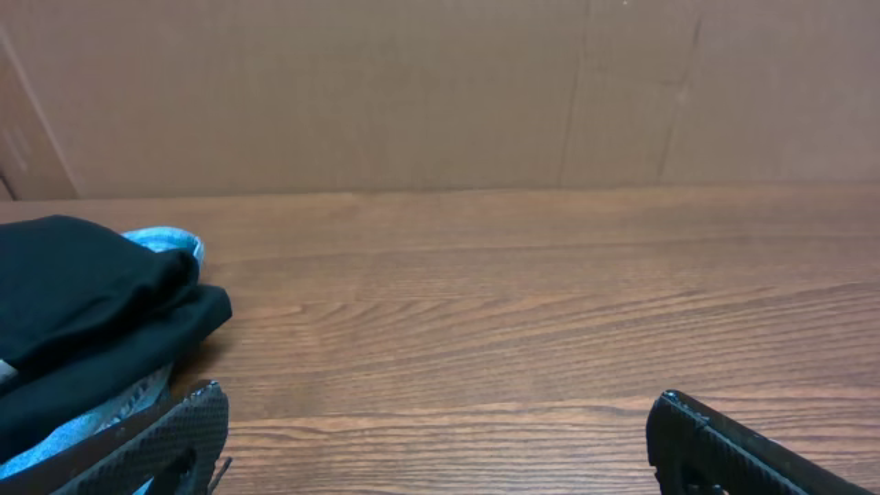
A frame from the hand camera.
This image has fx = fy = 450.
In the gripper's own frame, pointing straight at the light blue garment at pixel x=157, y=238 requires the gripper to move down.
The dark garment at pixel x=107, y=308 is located 9.8 inches from the end effector's fingertips.
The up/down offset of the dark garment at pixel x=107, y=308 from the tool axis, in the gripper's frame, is 2.8 inches down.
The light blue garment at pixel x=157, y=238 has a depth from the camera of 14.8 inches.
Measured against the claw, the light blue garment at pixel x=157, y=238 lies left.
